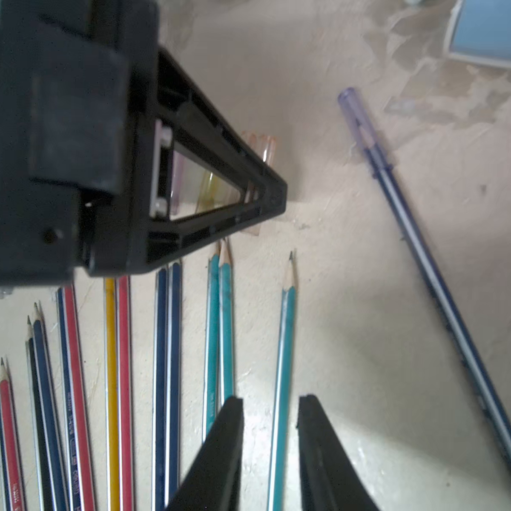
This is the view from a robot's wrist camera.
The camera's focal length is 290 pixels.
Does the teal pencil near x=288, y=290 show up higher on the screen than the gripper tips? yes
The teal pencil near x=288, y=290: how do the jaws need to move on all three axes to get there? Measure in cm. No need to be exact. 1 centimeter to the right, 0 centimeters up and 7 centimeters forward
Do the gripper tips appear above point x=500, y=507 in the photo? yes
